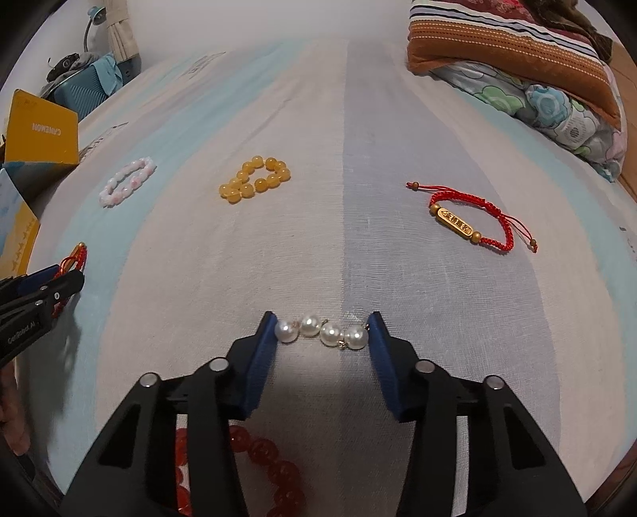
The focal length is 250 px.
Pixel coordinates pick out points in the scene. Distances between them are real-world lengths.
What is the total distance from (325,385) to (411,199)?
0.137 m

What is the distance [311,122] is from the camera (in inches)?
9.80

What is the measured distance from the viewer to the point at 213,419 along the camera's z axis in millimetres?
51

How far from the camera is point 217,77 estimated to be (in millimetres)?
467

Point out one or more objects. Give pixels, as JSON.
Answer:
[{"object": "pearl strand", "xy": [322, 333]}]

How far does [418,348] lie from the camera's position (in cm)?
10.9

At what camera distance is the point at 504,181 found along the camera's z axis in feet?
0.654

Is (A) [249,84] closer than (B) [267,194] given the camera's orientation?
No

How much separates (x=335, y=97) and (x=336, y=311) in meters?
0.345

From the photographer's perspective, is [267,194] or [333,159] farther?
[333,159]

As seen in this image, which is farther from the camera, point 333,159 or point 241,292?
point 333,159

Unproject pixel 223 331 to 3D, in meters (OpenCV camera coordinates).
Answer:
(-0.051, 0.036, 0.112)

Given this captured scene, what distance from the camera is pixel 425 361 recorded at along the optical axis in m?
0.077

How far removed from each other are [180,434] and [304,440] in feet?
0.193

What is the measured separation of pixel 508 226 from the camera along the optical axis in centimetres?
15.2

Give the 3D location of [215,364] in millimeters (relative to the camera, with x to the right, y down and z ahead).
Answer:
(-38, 36, 73)

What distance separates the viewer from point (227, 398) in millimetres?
63

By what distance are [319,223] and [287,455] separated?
0.427 ft
